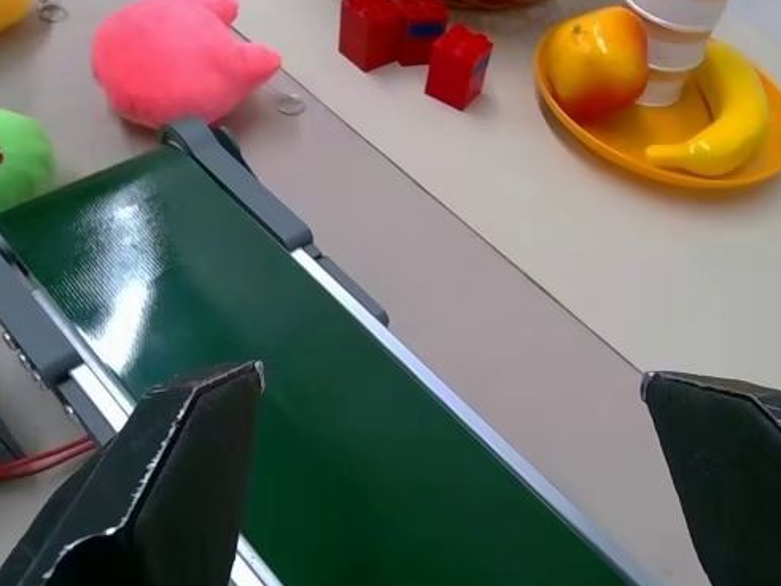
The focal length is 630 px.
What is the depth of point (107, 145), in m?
0.349
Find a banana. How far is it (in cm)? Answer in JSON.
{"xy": [716, 150], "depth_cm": 39.5}
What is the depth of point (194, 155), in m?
0.262
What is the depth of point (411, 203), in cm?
36.7
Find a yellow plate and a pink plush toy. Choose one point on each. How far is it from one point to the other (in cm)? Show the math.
Yellow plate: at (621, 137), depth ≈ 42.2 cm
Pink plush toy: at (169, 61), depth ≈ 33.5 cm
Offset across the image ≈ 27.2 cm
Depth offset = 42.2 - 33.5 = 8.7 cm
Total distance = √(offset across the image² + depth offset²) = √(27.2² + 8.7²) = 28.6 cm
